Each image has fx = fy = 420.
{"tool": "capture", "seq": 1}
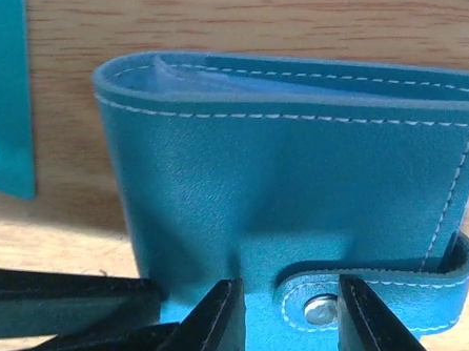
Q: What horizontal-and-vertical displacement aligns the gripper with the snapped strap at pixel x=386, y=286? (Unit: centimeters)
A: Right by 2.1 centimetres / up by 0.6 centimetres
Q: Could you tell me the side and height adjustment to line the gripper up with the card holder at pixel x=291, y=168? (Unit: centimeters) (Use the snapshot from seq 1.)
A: Right by 0.0 centimetres / up by 3.5 centimetres
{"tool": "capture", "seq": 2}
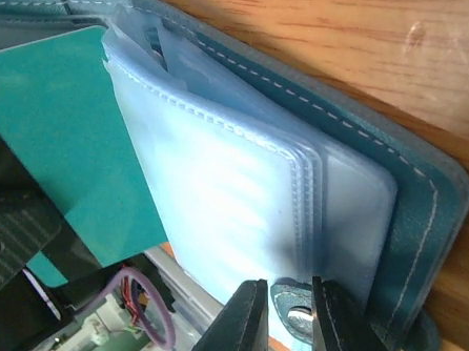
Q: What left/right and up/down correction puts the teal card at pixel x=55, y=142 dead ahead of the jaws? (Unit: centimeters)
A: Left by 6.4 centimetres / up by 2.7 centimetres
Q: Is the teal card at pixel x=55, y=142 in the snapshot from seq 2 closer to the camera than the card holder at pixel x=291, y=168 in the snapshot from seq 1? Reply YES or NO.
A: NO
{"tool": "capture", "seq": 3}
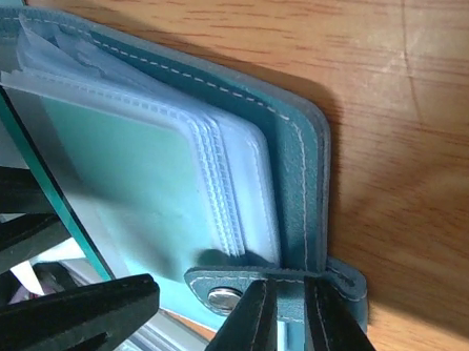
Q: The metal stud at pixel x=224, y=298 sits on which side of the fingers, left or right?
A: Left
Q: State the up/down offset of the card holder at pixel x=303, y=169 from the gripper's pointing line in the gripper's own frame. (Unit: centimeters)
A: Up by 3.9 centimetres
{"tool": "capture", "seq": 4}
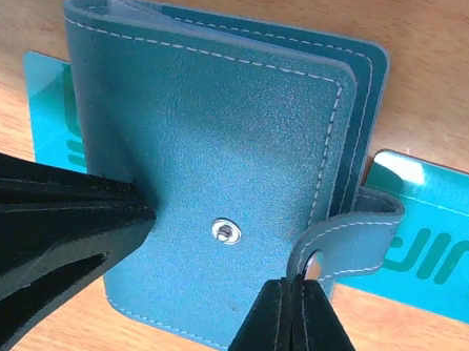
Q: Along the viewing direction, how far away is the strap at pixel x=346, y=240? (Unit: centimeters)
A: 10.4 centimetres
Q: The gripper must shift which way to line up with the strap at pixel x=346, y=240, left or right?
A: Right
